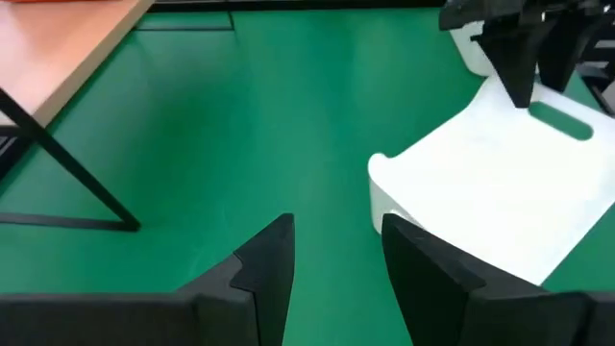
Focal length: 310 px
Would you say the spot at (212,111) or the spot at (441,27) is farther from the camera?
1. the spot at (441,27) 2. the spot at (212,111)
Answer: 2
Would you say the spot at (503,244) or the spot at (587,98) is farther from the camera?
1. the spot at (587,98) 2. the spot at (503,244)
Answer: 1
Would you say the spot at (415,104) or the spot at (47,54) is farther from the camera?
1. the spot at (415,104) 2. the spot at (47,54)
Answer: 1
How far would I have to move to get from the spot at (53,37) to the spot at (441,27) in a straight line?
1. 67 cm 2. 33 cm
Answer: 2
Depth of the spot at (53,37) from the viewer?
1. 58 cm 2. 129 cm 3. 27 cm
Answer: 3
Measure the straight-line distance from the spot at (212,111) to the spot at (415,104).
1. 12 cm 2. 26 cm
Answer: 2
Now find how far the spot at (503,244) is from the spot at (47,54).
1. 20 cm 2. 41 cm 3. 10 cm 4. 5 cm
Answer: 2
